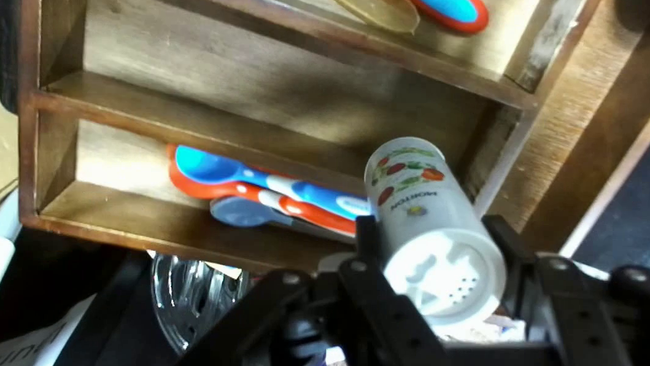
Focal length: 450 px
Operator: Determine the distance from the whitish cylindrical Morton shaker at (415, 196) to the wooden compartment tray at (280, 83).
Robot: 13.1 cm
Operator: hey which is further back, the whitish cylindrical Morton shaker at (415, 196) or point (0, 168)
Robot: Point (0, 168)
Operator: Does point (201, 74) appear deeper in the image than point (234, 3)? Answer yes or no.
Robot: Yes
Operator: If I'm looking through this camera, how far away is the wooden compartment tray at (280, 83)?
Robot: 25.5 cm
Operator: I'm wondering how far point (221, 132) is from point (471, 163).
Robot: 14.4 cm
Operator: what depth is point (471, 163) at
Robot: 26.5 cm
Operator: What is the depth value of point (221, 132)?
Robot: 23.5 cm
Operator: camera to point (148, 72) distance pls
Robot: 25.0 cm
